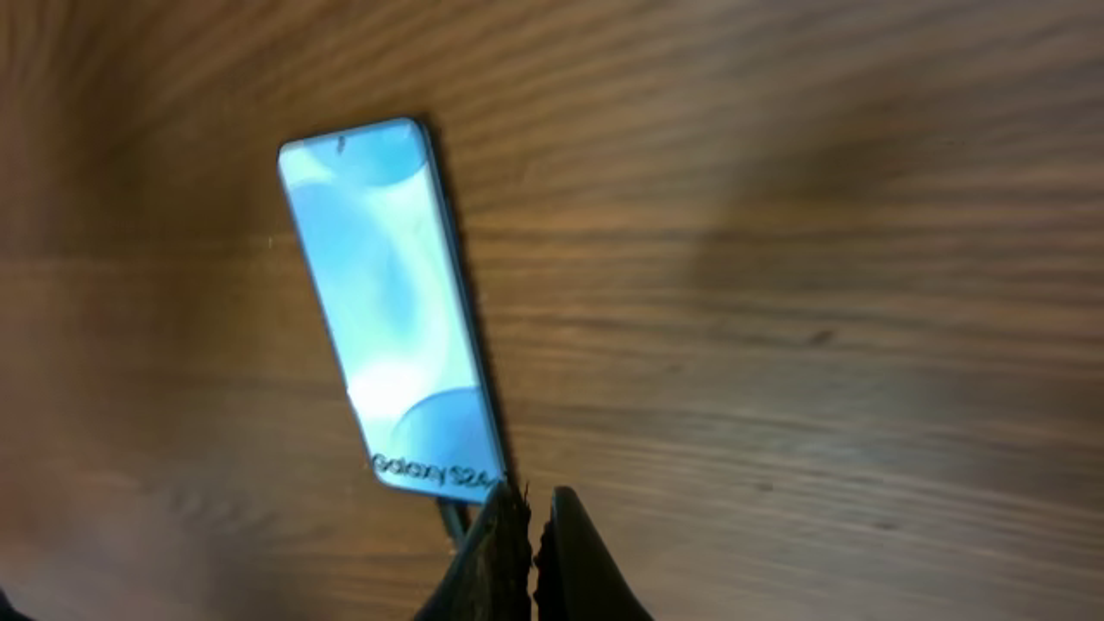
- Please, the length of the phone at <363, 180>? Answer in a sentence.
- I'd guess 0.155 m.
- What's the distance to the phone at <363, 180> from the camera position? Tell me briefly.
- 0.204 m from the camera.
